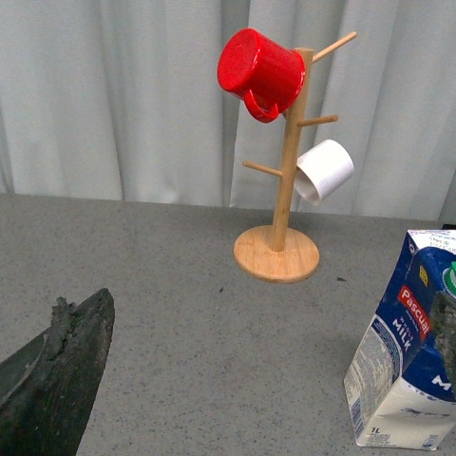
Moving straight from the camera at a steady speed, which of the milk or the wooden mug tree would be reached later? Return JSON.
Answer:
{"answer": "the wooden mug tree"}
Would a person facing the camera see the milk to the left of the wooden mug tree? Return JSON.
Answer:
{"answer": "yes"}
A horizontal line sweeps down the photo from the top edge. Which of the milk or the wooden mug tree does it touch first? Return JSON.
Answer:
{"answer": "the wooden mug tree"}
To put the wooden mug tree on the opposite side of the milk in the camera's view, should it be moved right or left? Return JSON.
Answer:
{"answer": "right"}
